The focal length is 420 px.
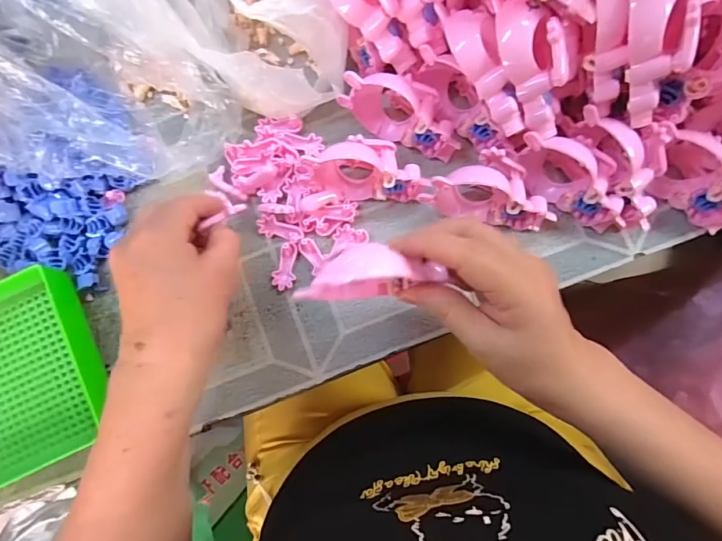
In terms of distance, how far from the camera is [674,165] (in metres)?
0.344

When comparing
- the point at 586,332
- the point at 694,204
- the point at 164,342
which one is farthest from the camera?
the point at 586,332

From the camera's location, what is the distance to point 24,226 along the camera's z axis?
363 mm

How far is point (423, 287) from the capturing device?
0.847 feet

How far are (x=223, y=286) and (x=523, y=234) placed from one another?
0.787 feet

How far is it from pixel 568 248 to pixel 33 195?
44.4cm

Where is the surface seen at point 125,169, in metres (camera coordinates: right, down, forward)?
(-0.184, -0.079, 0.330)

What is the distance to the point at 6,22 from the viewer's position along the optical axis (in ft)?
1.010

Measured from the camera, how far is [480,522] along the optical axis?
20.2cm

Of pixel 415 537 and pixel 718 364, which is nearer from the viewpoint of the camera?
pixel 415 537

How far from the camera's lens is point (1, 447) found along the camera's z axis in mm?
345

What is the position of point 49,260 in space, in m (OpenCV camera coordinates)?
(-0.259, -0.009, 0.351)

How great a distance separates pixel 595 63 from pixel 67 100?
0.384 meters

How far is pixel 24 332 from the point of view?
0.358 m

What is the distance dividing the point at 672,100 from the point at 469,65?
148 mm

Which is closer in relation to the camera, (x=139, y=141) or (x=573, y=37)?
(x=573, y=37)

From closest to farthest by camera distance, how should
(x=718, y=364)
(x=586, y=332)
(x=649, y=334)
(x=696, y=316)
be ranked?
(x=718, y=364), (x=696, y=316), (x=649, y=334), (x=586, y=332)

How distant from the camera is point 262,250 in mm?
360

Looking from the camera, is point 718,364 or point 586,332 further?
point 586,332

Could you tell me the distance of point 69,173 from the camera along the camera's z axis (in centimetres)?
32.3

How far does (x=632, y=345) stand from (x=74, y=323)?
62.7cm

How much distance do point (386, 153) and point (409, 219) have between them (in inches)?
2.36

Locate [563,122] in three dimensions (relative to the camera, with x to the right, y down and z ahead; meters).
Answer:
(0.158, -0.116, 0.324)
